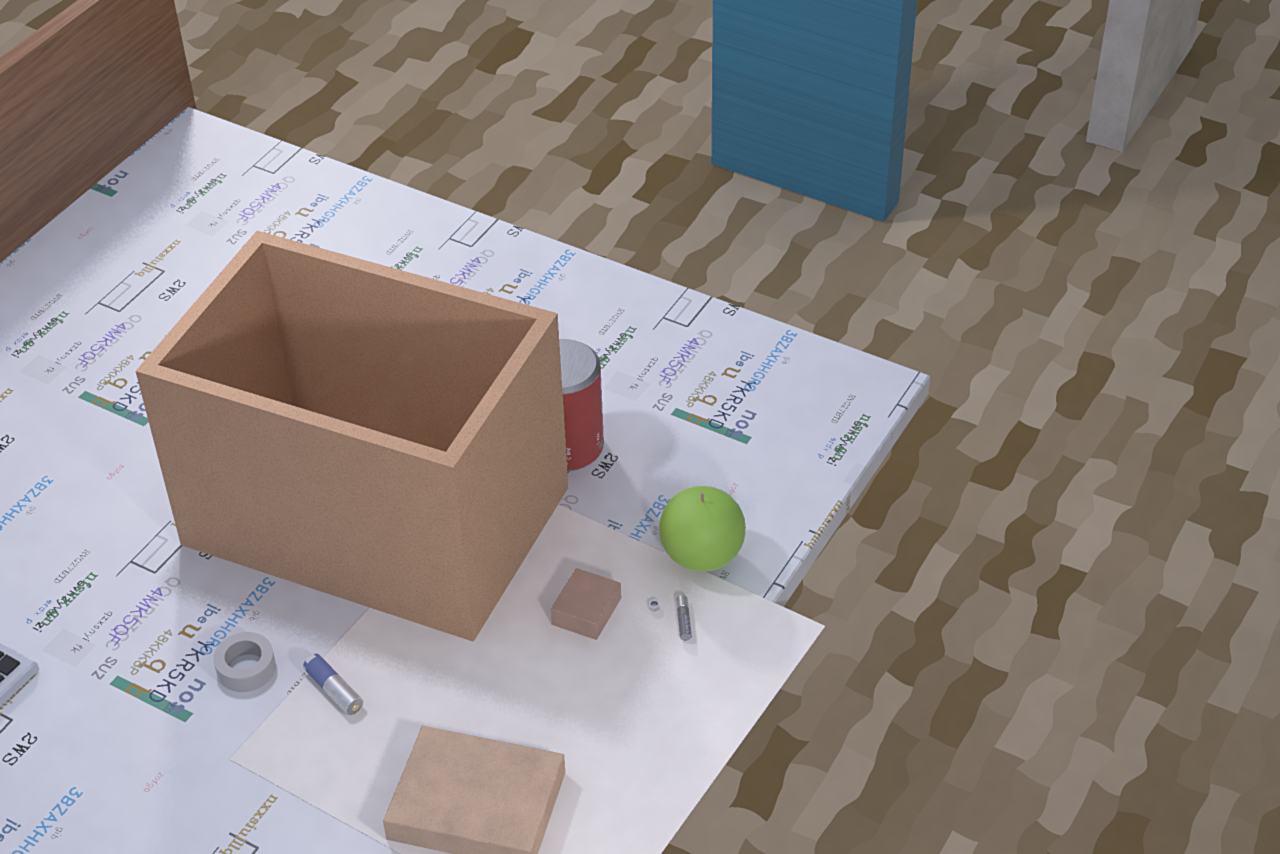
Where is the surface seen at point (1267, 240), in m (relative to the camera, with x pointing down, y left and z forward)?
(-0.295, -0.992, 3.263)

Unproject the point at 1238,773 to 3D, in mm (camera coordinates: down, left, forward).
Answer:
(427, -738, 2545)

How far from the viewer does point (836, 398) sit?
201.9 centimetres

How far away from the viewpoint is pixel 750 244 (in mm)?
3277

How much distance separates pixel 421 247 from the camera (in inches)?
86.30

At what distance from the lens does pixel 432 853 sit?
5.431ft

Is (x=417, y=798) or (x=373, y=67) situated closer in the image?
(x=417, y=798)

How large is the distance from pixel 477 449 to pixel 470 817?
29.7 centimetres

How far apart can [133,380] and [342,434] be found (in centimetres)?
45.7

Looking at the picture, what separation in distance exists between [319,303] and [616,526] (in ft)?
1.11

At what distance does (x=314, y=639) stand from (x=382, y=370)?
26.2 centimetres

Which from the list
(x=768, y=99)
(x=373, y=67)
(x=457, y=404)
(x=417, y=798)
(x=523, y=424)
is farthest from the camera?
(x=373, y=67)

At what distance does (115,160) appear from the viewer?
2295mm

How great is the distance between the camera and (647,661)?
70.47 inches

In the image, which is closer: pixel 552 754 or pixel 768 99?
pixel 552 754

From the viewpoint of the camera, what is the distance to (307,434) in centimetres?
170.2

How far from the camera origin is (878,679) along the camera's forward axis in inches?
104.64
